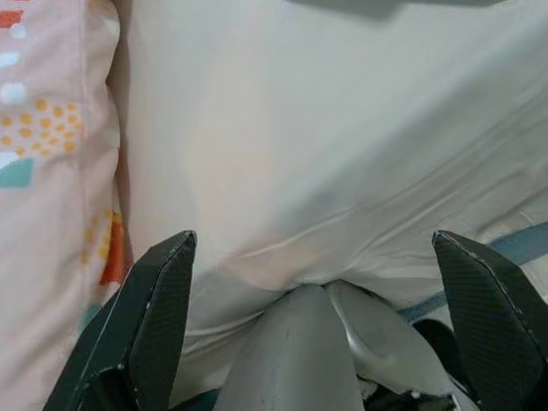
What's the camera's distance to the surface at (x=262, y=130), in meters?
About 0.250 meters.
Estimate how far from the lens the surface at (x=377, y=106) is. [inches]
I'd estimate 8.4 inches.
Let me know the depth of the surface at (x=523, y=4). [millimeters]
It's 191 millimeters away.
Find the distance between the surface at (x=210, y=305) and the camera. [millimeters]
It's about 274 millimeters away.
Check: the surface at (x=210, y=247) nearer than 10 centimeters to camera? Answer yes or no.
no
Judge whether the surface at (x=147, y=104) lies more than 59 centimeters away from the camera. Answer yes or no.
no
